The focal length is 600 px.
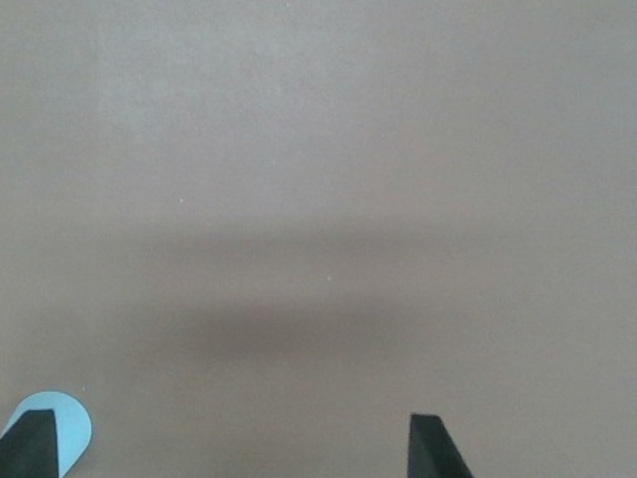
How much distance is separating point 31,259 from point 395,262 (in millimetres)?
337

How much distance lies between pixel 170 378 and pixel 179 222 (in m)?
0.15

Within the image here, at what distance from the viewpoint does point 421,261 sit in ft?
1.88

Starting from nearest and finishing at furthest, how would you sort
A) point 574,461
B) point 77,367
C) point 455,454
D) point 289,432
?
point 455,454
point 77,367
point 289,432
point 574,461

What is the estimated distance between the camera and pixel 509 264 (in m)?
0.58

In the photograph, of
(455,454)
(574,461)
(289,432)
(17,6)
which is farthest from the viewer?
(574,461)

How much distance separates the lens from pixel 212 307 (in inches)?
21.96

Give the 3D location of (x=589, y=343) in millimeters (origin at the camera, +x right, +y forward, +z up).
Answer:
(265, 607, -101)

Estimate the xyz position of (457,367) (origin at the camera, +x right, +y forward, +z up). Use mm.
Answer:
(134, 596, -124)

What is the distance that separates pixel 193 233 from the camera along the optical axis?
21.37 inches

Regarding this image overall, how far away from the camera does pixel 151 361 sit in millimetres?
561

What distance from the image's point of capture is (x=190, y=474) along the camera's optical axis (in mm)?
587

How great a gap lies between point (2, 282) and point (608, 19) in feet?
1.98

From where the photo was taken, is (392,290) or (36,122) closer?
(36,122)

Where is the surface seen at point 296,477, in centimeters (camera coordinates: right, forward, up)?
(-2.2, 59.9, -23.5)

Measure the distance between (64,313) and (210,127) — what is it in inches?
8.69

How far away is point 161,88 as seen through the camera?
20.29 inches

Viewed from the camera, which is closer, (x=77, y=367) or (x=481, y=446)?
(x=77, y=367)

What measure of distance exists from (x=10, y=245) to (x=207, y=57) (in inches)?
9.76

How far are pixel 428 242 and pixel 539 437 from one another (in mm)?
233

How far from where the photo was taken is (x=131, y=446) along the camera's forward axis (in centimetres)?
57.5

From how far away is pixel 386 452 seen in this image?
0.60 metres

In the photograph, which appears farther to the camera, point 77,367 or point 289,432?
point 289,432
